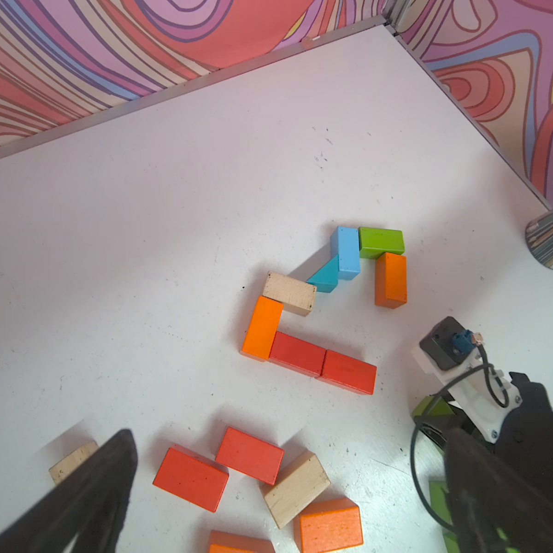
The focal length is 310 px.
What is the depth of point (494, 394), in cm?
25.5
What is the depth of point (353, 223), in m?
0.433
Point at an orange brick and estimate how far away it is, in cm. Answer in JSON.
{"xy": [267, 312], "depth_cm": 33.5}
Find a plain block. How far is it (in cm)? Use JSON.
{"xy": [245, 454], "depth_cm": 28.7}
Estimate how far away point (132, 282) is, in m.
0.343
